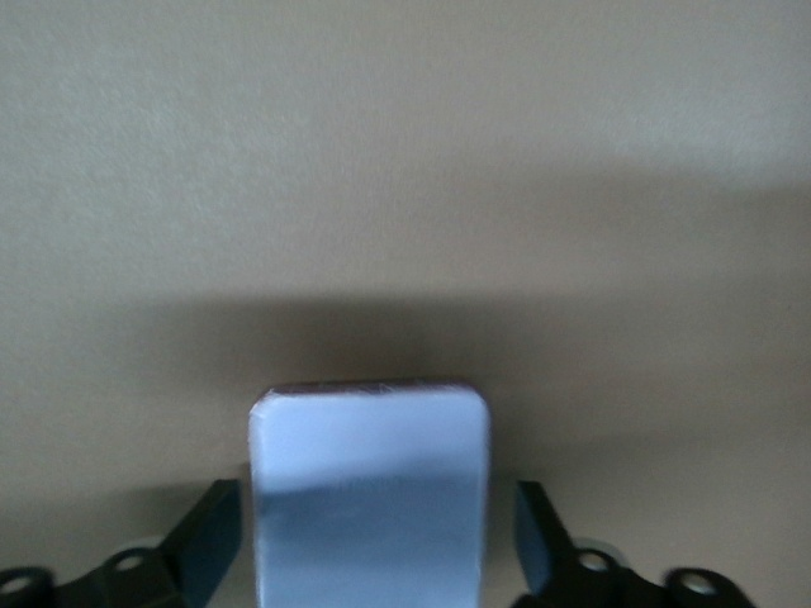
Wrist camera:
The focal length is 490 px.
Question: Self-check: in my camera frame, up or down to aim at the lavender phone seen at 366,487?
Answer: up

